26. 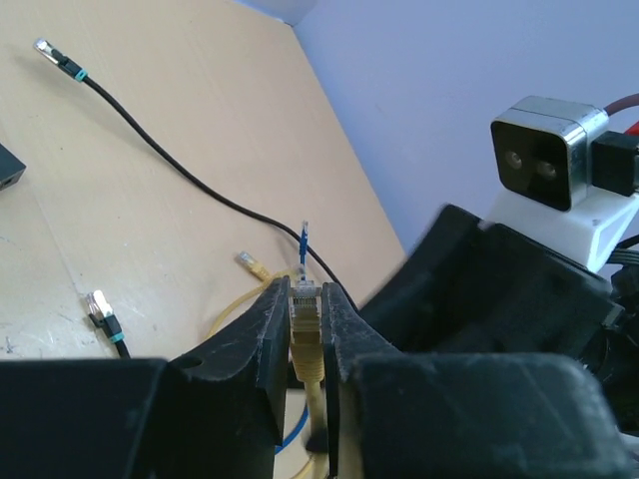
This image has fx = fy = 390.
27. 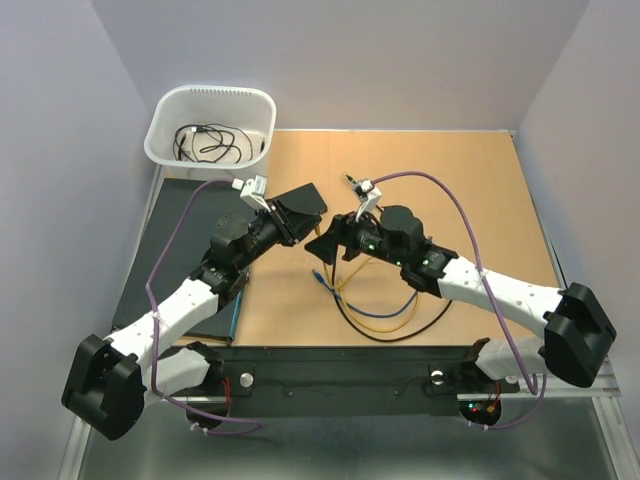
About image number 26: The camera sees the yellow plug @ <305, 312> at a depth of 132 mm.
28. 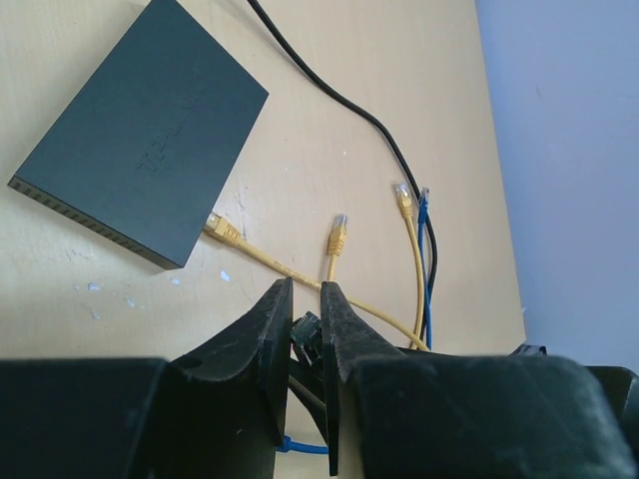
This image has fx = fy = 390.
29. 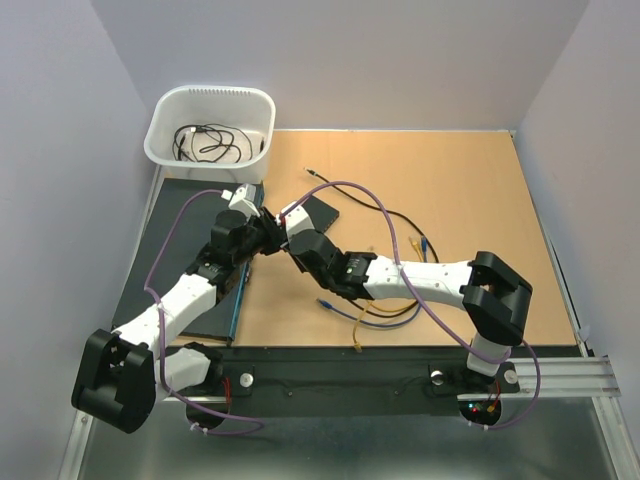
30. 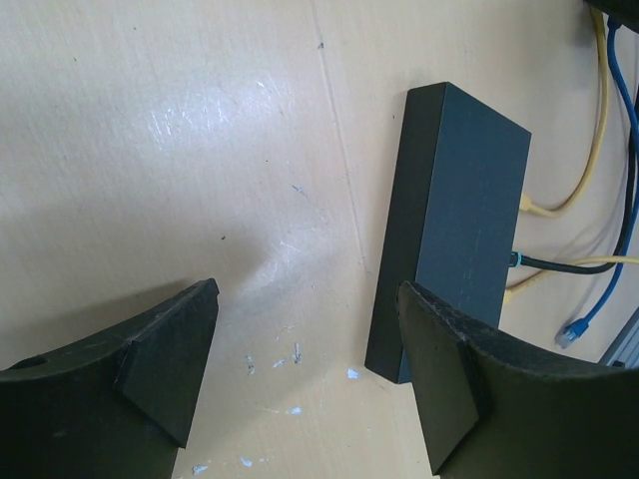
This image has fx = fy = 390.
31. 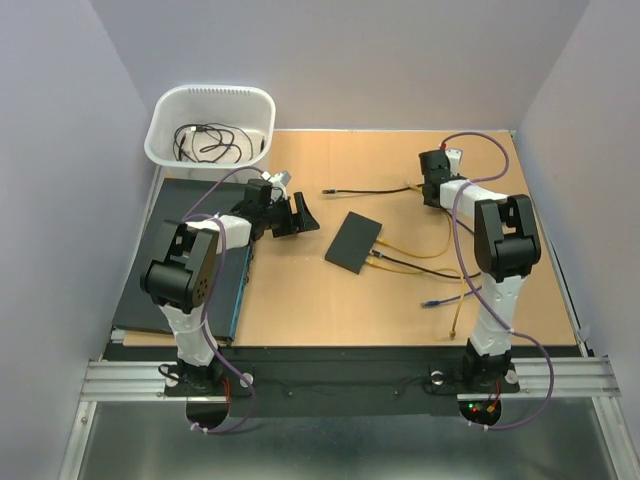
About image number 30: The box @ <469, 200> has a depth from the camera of 219 mm.
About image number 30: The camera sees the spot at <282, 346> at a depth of 183 mm.
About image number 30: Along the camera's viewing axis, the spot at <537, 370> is 63 mm out.
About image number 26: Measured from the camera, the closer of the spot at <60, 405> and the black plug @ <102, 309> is the spot at <60, 405>.
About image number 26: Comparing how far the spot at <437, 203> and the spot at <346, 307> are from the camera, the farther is the spot at <437, 203>.
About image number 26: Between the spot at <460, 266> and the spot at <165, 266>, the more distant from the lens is the spot at <165, 266>.
